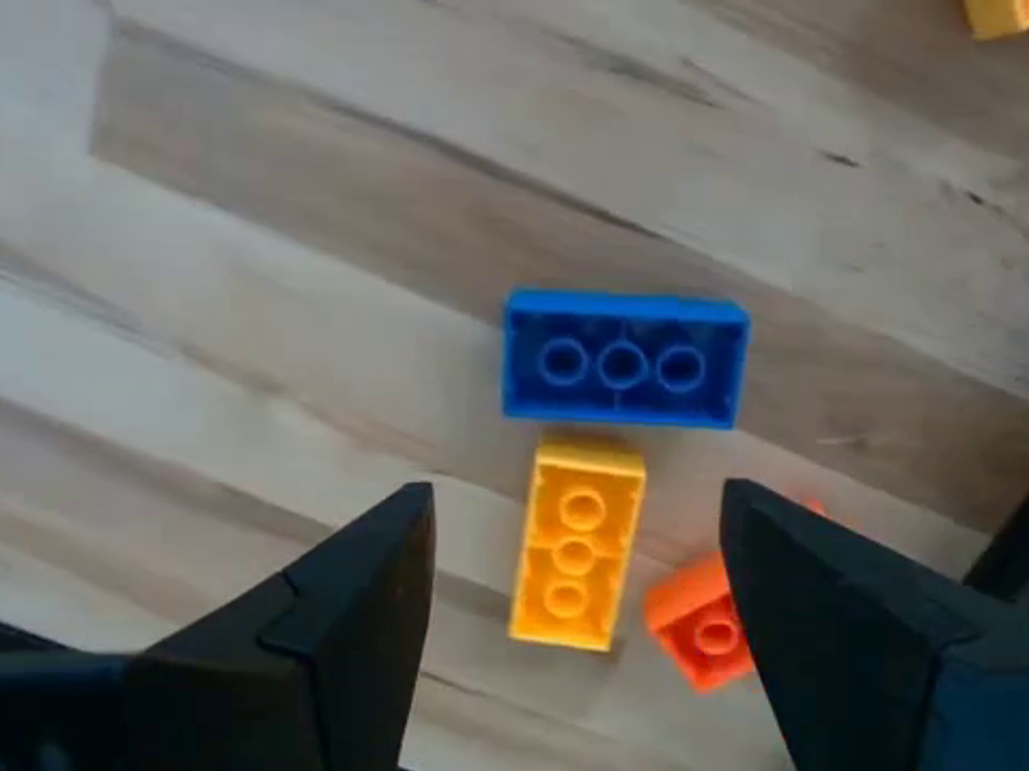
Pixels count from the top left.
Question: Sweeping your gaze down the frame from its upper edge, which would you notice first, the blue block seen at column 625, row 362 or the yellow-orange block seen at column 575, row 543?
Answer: the blue block

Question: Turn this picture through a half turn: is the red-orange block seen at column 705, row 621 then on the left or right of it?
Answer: left

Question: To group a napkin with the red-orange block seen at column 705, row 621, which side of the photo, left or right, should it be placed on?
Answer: right

